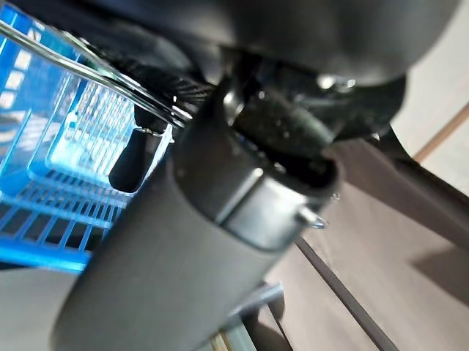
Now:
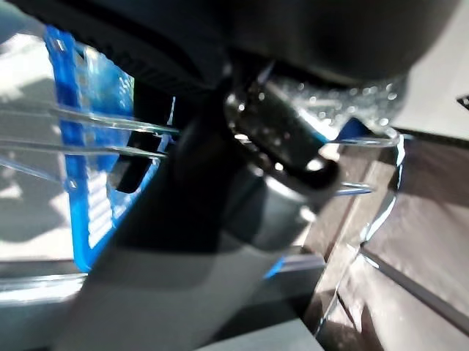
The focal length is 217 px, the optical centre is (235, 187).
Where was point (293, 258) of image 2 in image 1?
hidden
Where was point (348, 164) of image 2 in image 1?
hidden
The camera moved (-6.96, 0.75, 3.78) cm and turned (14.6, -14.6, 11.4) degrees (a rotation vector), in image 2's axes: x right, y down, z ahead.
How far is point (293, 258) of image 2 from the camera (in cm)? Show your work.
In image 1: hidden, so can't triangulate
Estimated depth ≈ 78.3 cm
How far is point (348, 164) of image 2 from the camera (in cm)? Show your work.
In image 1: hidden, so can't triangulate
Estimated depth ≈ 77.5 cm
